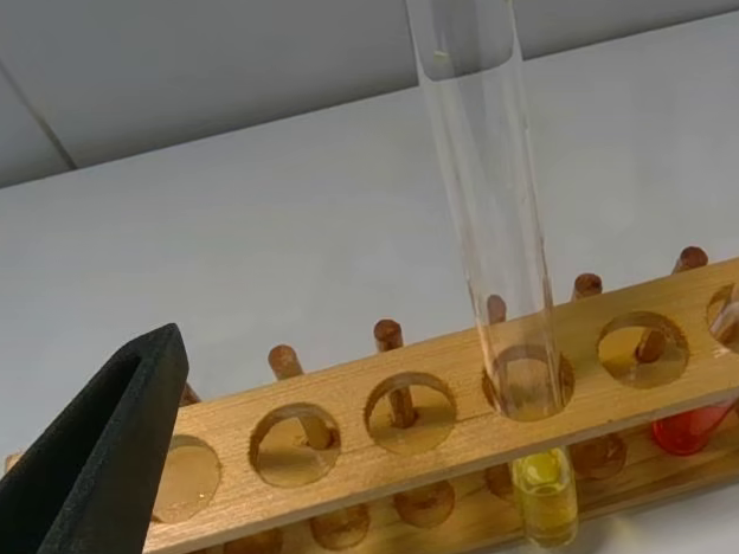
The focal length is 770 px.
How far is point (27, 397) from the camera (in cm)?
30.1
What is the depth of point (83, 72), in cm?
32.2
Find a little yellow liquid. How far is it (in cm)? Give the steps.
Pixel: (542, 495)
Opposite edges: (516, 504), (575, 494)
Size in pixels = sqrt((575 - 516)**2 + (504 - 494)**2) = 60 px
Actual size ~ 1.7 cm
Distance from the camera = focal length * actual size / size in pixels = 770 * 1.7 / 60 = 21.8 cm
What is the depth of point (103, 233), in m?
0.34
